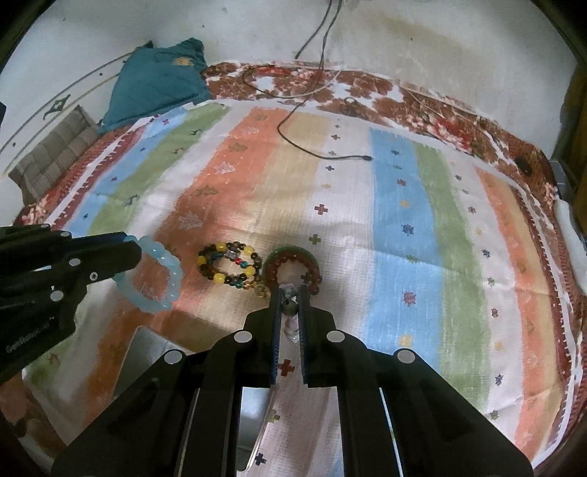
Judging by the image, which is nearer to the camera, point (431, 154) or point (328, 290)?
point (328, 290)

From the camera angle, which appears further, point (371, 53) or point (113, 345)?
point (371, 53)

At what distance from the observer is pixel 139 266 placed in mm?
264

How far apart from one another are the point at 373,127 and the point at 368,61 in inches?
16.07

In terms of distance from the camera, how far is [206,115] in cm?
52.1

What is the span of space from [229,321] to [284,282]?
0.271 ft

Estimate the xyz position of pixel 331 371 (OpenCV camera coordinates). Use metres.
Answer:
(0.013, 0.044, 0.066)

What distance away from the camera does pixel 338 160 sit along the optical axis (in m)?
0.42

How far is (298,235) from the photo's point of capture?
313mm

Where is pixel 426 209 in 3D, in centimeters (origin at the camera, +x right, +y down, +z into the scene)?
(24.3, -5.6, 35.7)

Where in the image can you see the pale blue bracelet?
(158, 279)

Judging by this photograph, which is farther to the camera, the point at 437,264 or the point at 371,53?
the point at 371,53

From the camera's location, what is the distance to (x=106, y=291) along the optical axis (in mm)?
236

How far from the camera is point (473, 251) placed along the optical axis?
31.0 cm

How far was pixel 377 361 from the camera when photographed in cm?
6.6

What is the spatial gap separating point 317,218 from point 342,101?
49.1 centimetres

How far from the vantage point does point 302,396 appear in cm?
19.5

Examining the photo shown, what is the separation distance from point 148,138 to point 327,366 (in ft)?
2.12
